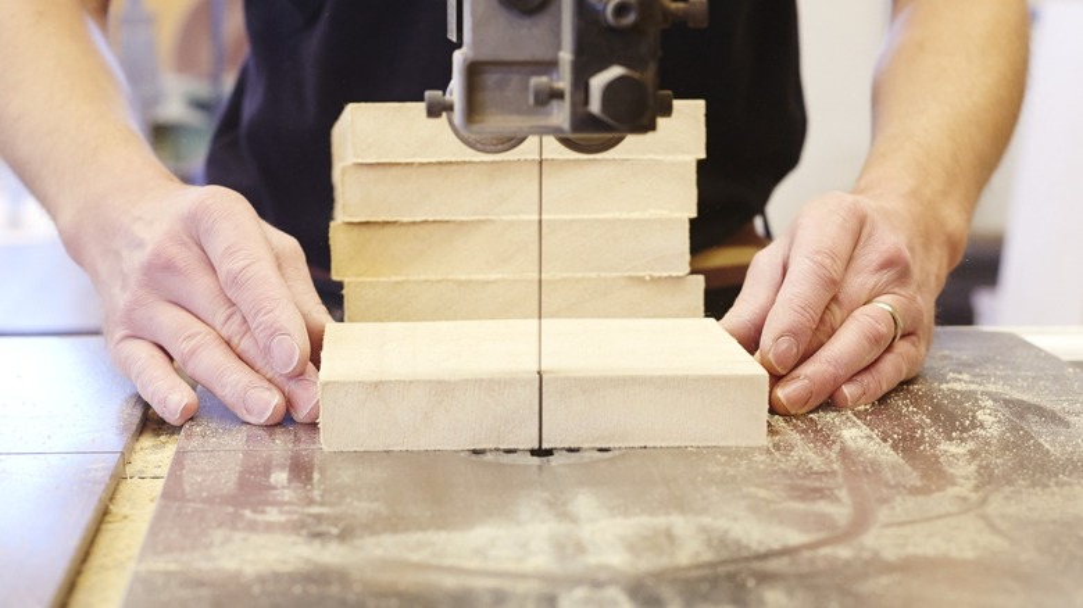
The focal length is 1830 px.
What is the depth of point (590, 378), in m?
0.69
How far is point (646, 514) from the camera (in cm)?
62.7
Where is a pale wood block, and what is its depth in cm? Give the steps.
Pixel: (524, 297)
Edge pixels: (346, 300), (701, 297)
Size in pixels = √((701 - 346)² + (300 - 297)²) = 355 px
Physical size ≈ 16.1 cm
Distance from the camera = focal length · physical size / size in pixels = 1830 · 16.1 / 355 = 83.0 cm
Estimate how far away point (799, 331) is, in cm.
74.4
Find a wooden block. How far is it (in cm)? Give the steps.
Pixel: (574, 386)
Edge pixels: (320, 386), (765, 386)
Size in pixels = 765 - 320 = 445 px
Physical size ≈ 16.8 cm
Distance from the camera = focal length · physical size / size in pixels = 1830 · 16.8 / 445 = 69.1 cm
